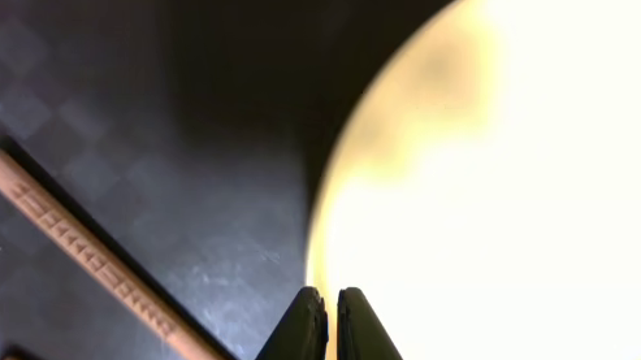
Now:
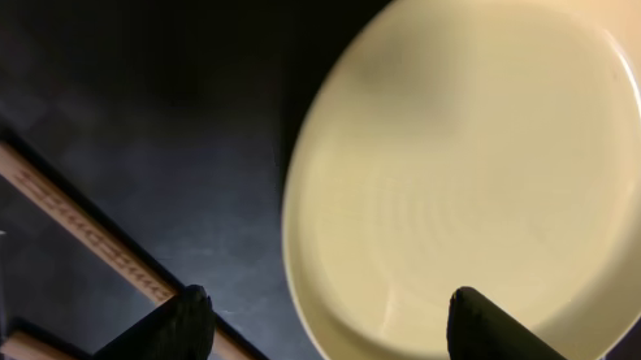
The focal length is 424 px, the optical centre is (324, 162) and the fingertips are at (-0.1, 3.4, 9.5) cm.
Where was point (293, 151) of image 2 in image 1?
[319, 187]
